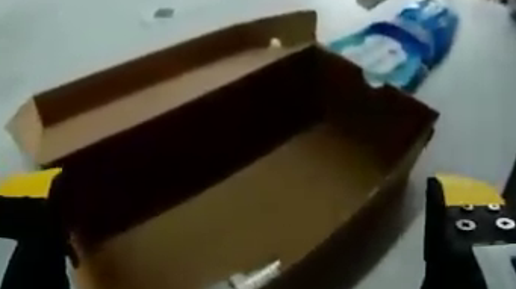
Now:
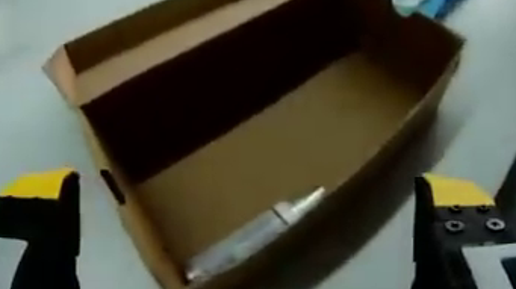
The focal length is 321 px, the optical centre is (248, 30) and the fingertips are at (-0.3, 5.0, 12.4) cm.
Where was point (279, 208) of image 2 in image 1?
[234, 279]
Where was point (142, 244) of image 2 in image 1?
out of view
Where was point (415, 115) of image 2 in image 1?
[381, 190]
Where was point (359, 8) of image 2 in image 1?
[329, 78]
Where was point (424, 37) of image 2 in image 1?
[394, 108]
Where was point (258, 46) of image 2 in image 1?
[226, 113]
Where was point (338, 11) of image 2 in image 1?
[307, 80]
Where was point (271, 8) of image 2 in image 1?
[240, 76]
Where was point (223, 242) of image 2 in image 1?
out of view
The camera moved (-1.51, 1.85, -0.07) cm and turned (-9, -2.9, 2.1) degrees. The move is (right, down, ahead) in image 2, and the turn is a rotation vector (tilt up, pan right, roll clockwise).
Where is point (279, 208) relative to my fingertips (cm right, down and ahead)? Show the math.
In image 1: (234, 279)
Lens distortion: too large to triangulate
Depth ≈ 20.2 cm
Right of the camera ≈ 2.2 cm
Down from the camera ≈ 12.7 cm
From the fingertips = (right, down, depth) − fingertips = (2.2, 12.7, 20.2) − (-0.3, 5.0, 12.4) = (2.5, 7.7, 7.8) cm
Is that point where the fingertips would close? no
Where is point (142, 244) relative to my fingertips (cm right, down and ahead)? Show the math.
In image 1: out of view, so can't triangulate
Depth ≈ 13.4 cm
Right of the camera ≈ -5.5 cm
Down from the camera ≈ 11.2 cm
From the fingertips = (right, down, depth) − fingertips = (-5.5, 11.2, 13.4) − (-0.3, 5.0, 12.4) = (-5.2, 6.2, 1.0) cm
Is that point where the fingertips would close? no
